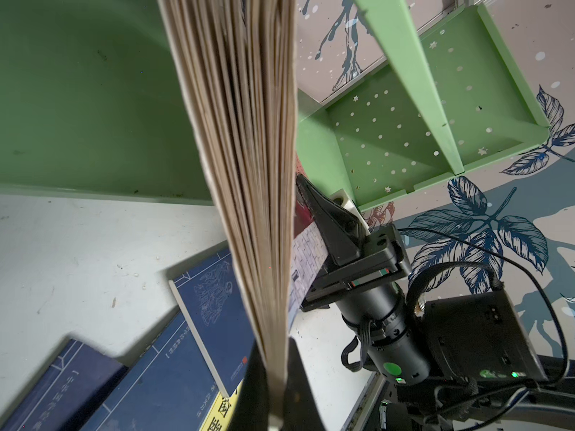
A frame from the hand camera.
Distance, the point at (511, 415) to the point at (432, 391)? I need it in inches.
My estimate is 2.6 in.
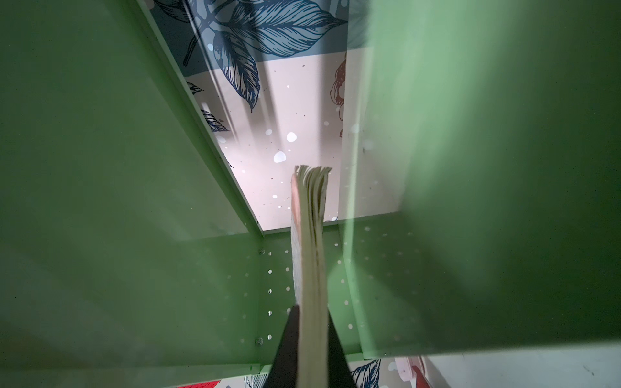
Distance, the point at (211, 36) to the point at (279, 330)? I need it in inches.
My estimate is 17.3 in.
